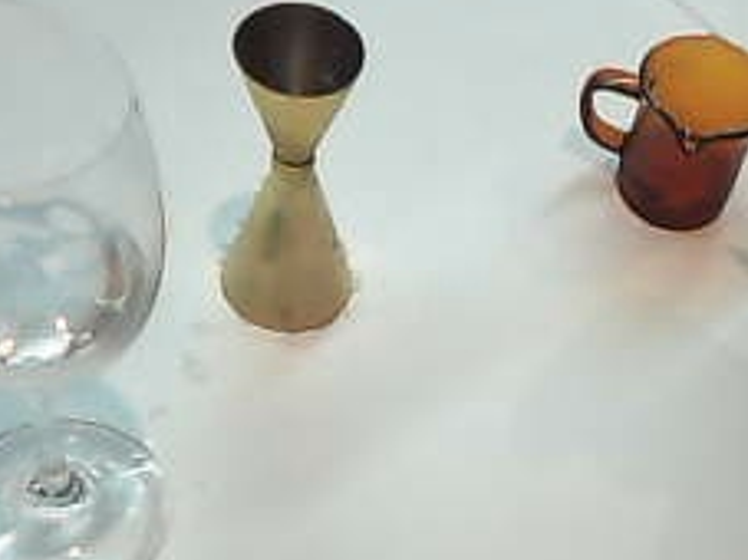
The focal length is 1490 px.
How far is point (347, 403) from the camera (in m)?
0.572
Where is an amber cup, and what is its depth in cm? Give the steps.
Location: (706, 97)
Endpoints: (650, 55), (729, 192)
Apparent size = √((729 - 650)² + (192 - 55)²) = 158 px
Actual size ≈ 6.6 cm
Distance from the camera = focal length × actual size / apparent size = 1490 × 6.6 / 158 = 62.2 cm
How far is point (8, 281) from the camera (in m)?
0.371
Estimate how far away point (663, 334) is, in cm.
61.6
